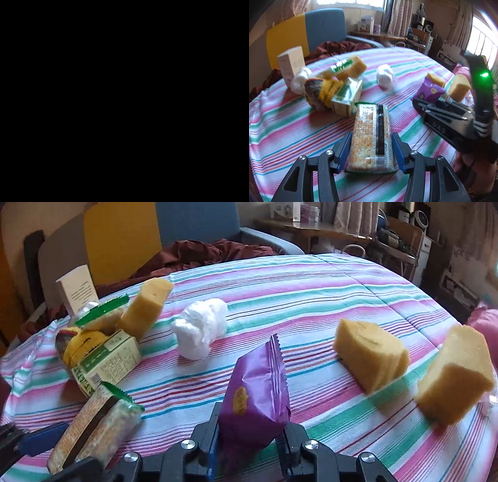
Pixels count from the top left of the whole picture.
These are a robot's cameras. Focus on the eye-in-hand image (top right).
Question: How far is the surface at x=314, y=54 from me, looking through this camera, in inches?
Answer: about 14.1 inches

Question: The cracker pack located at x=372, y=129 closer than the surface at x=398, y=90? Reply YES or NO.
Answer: YES

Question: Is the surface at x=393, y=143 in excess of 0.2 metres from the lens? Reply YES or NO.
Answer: NO

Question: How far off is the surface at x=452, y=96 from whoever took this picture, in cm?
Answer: about 21.6 centimetres

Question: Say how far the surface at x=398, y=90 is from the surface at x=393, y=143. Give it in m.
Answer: about 0.138 metres

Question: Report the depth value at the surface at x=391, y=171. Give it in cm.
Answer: about 8.5 centimetres

